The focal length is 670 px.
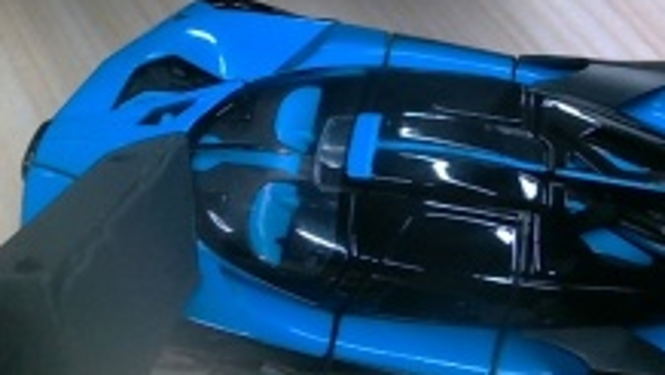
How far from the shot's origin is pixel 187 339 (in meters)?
0.096

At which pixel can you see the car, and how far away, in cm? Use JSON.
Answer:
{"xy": [416, 178], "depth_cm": 10.3}

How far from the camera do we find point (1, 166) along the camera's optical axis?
14.2 centimetres

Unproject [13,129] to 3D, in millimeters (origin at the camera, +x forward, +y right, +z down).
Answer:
(146, -67, -13)

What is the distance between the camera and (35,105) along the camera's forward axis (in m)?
0.149

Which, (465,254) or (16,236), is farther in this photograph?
(465,254)

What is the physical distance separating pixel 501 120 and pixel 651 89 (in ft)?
0.082

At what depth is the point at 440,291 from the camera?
9.8 centimetres

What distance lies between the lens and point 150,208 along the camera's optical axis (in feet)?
0.255

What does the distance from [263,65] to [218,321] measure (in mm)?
42

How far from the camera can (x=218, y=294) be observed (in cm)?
9.4

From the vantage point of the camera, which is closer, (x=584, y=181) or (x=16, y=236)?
(x=16, y=236)

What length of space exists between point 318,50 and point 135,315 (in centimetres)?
5.9

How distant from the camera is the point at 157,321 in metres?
0.081

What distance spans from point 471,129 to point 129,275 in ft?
0.189

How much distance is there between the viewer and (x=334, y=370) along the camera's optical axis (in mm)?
102

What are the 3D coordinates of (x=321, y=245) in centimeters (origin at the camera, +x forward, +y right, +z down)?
(10.3, -0.1, 0.9)

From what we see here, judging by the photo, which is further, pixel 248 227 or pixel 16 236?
pixel 248 227
